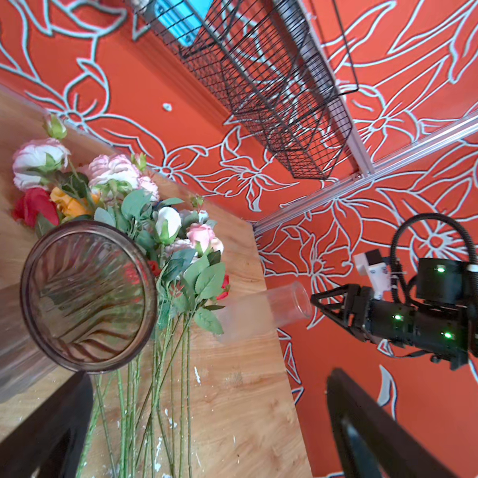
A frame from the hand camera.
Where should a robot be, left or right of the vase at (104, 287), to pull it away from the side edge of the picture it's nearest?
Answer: Right.
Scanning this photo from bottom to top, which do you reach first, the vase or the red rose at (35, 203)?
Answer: The vase.
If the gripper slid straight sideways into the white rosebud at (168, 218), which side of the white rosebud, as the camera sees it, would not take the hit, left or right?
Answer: Left.
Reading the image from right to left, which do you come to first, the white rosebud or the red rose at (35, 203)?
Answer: The white rosebud.
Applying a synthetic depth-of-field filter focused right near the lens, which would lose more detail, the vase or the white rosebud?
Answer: The white rosebud.
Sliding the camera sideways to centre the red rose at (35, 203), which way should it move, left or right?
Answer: Left.
